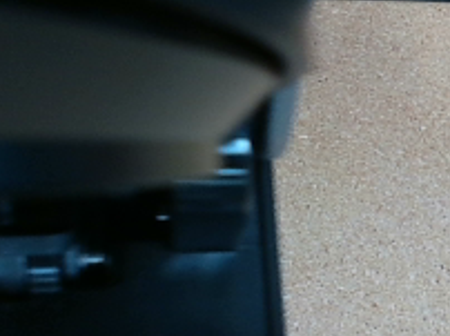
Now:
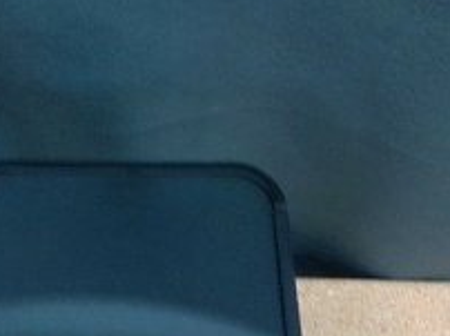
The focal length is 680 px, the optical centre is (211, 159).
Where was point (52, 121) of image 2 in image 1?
out of view
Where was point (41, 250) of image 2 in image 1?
out of view
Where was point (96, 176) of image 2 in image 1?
out of view
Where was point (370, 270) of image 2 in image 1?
out of view
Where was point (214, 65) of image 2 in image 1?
out of view
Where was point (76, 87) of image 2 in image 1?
out of view
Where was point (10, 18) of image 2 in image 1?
out of view
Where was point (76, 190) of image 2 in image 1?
out of view
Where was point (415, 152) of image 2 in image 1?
out of view
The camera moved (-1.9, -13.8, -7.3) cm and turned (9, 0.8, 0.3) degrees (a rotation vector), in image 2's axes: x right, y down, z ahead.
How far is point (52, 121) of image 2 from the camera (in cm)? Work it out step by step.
Same point in image 1: out of view, so can't triangulate
Depth by eye ≈ 39.9 cm
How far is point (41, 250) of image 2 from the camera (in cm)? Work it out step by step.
Same point in image 1: out of view, so can't triangulate
Depth by eye ≈ 23.1 cm
